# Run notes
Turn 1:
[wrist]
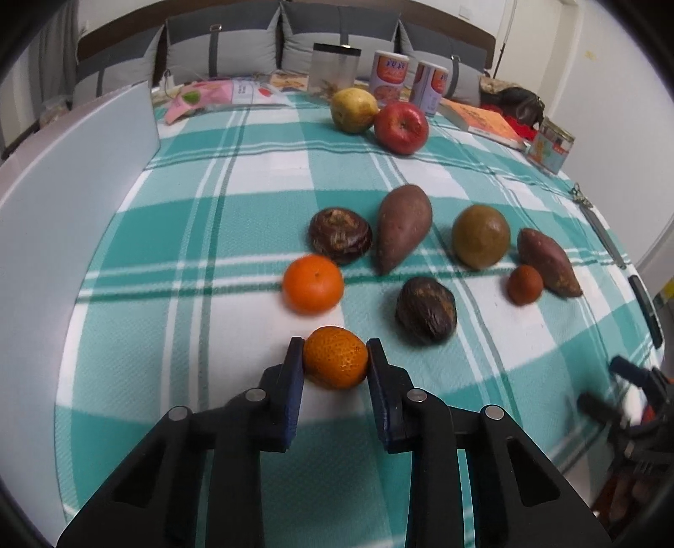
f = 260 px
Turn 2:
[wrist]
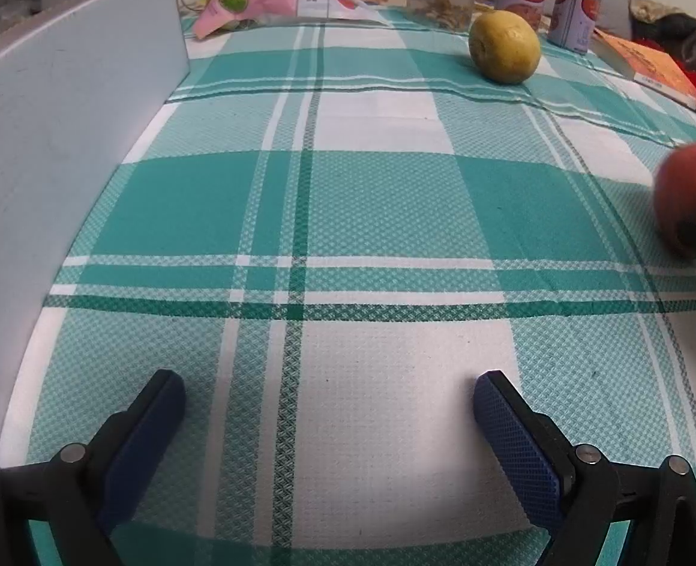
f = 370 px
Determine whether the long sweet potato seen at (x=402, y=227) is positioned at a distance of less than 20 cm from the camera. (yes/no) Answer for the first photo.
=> Yes
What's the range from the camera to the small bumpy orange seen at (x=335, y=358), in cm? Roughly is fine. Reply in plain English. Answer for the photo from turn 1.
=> The range from the camera to the small bumpy orange seen at (x=335, y=358) is 10 cm.
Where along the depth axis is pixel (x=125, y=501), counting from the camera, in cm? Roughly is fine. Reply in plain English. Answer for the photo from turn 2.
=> The distance between the lens and pixel (x=125, y=501) is 6 cm.
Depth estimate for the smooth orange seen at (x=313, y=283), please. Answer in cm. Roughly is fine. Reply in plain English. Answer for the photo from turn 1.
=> The estimated depth of the smooth orange seen at (x=313, y=283) from the camera is 13 cm.
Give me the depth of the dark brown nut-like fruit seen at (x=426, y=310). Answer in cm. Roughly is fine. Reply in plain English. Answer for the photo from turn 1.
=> The dark brown nut-like fruit seen at (x=426, y=310) lies at roughly 12 cm from the camera.
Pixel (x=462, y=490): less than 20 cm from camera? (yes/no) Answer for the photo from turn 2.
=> Yes
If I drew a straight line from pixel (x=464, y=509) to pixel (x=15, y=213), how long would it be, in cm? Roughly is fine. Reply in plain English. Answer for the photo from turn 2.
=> The estimated distance from pixel (x=15, y=213) to pixel (x=464, y=509) is 20 cm.
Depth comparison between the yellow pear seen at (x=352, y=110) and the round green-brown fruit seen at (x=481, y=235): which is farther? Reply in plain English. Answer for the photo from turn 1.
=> Between the yellow pear seen at (x=352, y=110) and the round green-brown fruit seen at (x=481, y=235), the more distant from the lens is the yellow pear.
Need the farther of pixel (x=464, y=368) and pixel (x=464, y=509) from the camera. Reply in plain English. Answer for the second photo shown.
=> Checking pixel (x=464, y=368) against pixel (x=464, y=509), the farther from the camera turns out to be pixel (x=464, y=368).
